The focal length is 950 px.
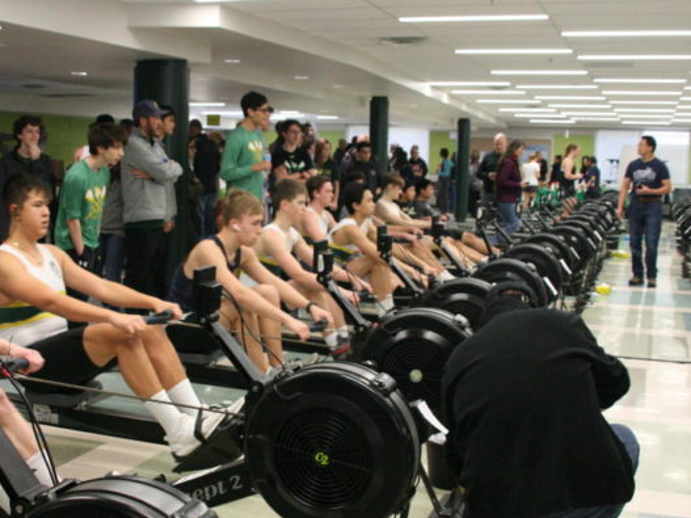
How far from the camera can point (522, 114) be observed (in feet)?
74.3

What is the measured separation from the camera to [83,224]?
5.81m

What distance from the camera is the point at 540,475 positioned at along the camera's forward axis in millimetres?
2440

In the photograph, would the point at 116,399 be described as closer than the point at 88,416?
No

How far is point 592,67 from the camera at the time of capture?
1205cm

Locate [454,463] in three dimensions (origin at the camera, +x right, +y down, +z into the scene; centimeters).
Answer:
(31, 58, 270)

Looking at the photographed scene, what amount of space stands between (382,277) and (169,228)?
59.3 inches

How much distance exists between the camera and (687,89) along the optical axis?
14.7 metres

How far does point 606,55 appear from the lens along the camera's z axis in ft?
35.3

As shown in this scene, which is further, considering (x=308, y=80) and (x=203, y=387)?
(x=308, y=80)

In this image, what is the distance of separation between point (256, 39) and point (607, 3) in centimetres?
303

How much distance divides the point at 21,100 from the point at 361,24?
10.5 m

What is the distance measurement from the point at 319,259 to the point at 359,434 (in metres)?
1.82

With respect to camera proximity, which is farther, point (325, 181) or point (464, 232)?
point (464, 232)

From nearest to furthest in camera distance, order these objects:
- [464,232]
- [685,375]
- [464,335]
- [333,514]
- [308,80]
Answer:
[333,514] → [464,335] → [685,375] → [464,232] → [308,80]

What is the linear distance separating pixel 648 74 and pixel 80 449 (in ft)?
34.3

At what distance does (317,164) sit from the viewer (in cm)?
1017

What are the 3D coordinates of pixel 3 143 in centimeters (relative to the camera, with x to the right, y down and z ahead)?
(-235, -80, 640)

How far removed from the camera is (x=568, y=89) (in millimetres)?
15337

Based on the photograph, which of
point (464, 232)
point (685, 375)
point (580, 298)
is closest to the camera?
point (685, 375)

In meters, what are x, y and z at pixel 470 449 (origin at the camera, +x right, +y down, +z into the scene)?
(0.33, 0.50, 2.50)

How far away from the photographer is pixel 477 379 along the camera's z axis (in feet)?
8.32

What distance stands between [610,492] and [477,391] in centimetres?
42
